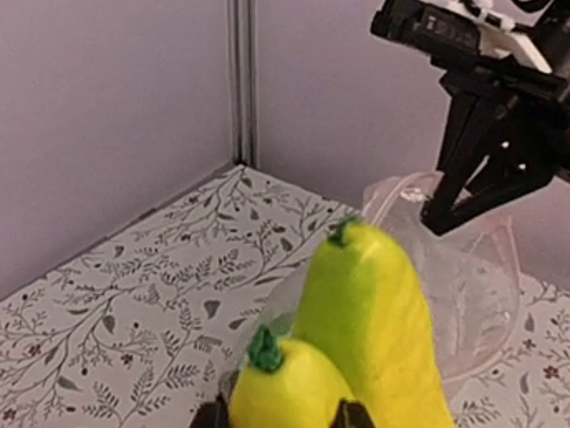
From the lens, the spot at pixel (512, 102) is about 27.8 cm away.
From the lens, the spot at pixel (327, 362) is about 9.2 cm away.
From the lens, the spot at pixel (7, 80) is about 56.1 cm away.
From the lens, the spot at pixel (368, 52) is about 75.3 cm away.
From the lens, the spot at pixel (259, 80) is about 88.9 cm away.
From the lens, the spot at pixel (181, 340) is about 59.6 cm away.
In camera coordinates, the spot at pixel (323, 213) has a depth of 80.7 cm.
